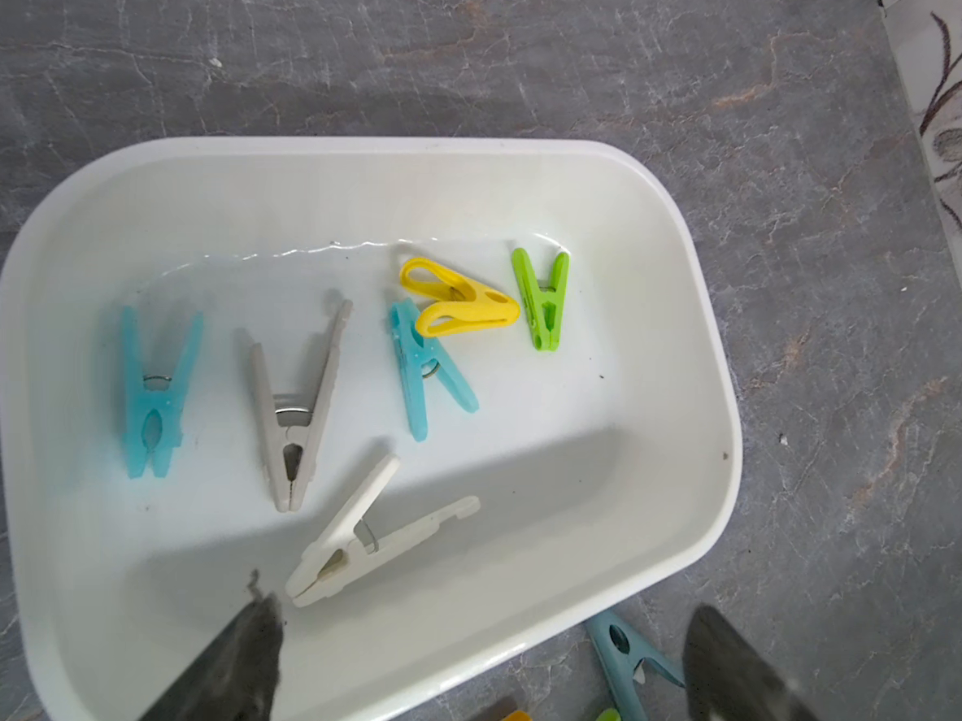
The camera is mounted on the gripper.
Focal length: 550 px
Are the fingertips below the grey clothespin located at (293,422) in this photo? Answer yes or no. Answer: Yes.
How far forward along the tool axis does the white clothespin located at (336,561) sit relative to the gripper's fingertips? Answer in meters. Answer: I'd say 0.083 m.
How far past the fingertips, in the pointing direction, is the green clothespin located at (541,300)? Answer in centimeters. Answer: The green clothespin located at (541,300) is 17.9 cm ahead.
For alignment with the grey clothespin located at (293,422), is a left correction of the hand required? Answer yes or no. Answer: Yes
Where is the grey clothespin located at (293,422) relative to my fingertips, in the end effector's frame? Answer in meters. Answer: The fingertips will meet the grey clothespin located at (293,422) after a gripper-frame move of 0.069 m left, 0.038 m down and 0.105 m forward.
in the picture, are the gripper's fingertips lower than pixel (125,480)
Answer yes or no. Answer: Yes.
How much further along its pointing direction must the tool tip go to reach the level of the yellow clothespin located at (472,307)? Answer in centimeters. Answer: Looks like 14.9 cm.
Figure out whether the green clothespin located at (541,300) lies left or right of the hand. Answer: Should be right.
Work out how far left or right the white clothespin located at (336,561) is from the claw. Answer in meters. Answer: Looks like 0.053 m left.
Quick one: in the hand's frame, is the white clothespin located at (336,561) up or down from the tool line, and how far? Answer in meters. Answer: The up/down move of the end effector in its own frame that lines it up with the white clothespin located at (336,561) is 0.083 m down.
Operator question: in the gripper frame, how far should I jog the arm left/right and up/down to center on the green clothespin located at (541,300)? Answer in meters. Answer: The sideways and vertical offset from the gripper's axis to the green clothespin located at (541,300) is 0.032 m right and 0.025 m down.
